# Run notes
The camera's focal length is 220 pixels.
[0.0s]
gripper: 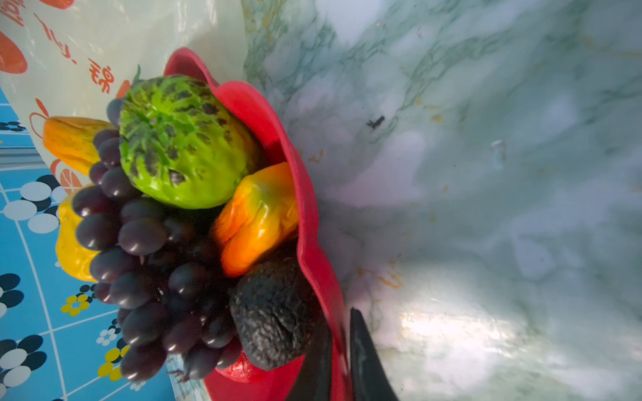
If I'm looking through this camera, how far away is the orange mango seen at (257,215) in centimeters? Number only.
9.9

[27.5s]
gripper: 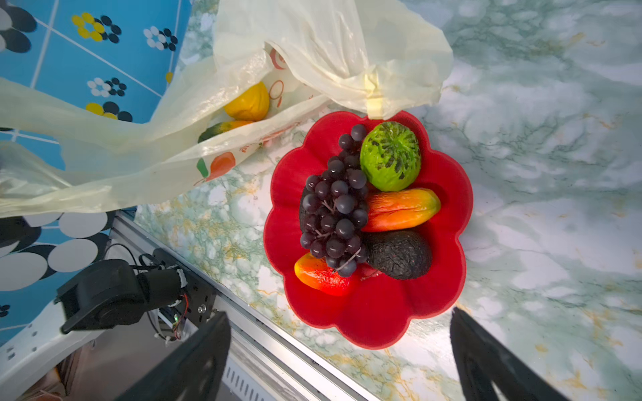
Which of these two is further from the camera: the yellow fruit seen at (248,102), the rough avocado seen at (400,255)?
yellow fruit

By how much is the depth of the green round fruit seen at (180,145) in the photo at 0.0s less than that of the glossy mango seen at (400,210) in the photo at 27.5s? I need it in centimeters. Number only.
14.2

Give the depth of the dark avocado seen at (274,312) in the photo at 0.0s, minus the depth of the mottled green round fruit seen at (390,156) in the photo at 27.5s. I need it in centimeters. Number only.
-12.2

